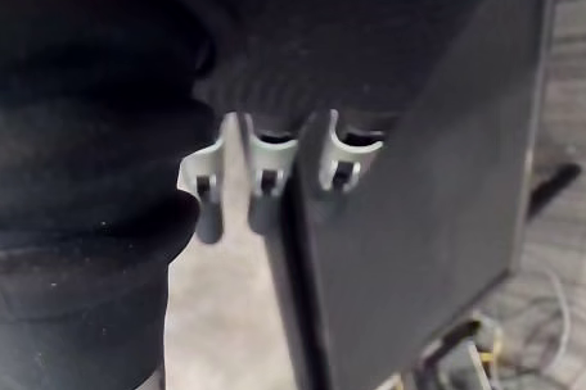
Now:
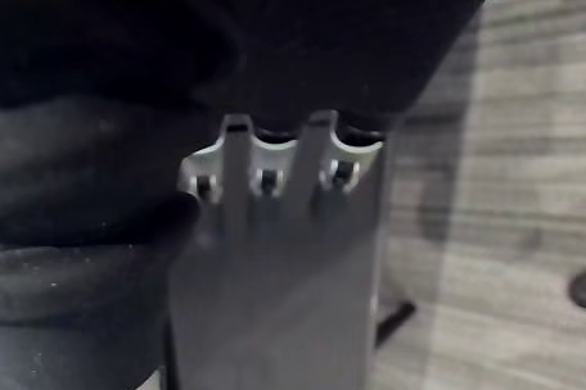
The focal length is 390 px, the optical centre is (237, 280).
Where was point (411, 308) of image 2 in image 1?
[574, 171]
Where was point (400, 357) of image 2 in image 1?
[554, 233]
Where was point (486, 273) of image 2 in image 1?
out of view
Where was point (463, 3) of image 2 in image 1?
on the gripper
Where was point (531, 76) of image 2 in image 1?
out of view
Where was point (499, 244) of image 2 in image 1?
out of view
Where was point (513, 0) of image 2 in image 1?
out of view
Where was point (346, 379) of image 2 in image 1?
[491, 249]
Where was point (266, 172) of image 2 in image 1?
on the gripper
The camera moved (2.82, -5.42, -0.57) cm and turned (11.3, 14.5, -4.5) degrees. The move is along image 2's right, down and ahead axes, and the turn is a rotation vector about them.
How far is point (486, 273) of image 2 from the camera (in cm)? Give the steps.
In image 1: out of view, so can't triangulate
Depth by eye ≈ 62.9 cm
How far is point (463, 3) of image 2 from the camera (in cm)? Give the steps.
In image 1: it moves with the camera, so can't triangulate
Depth by eye ≈ 6.4 cm
